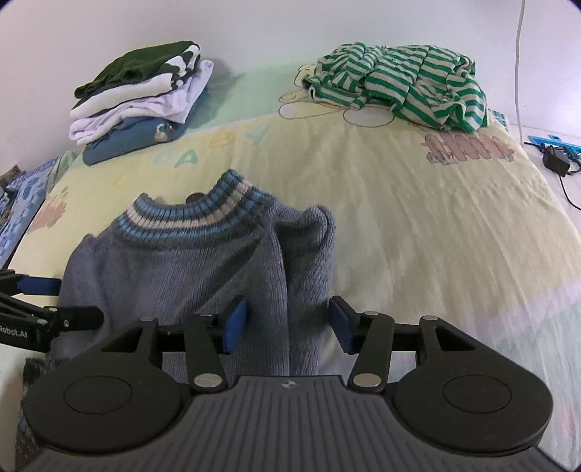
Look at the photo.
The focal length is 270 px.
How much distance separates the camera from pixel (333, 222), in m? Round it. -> 0.17
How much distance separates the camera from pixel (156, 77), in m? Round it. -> 0.30
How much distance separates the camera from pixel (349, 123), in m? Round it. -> 0.30
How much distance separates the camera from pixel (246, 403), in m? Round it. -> 0.05
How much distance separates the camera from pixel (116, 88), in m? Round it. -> 0.30
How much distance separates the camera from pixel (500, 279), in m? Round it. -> 0.15
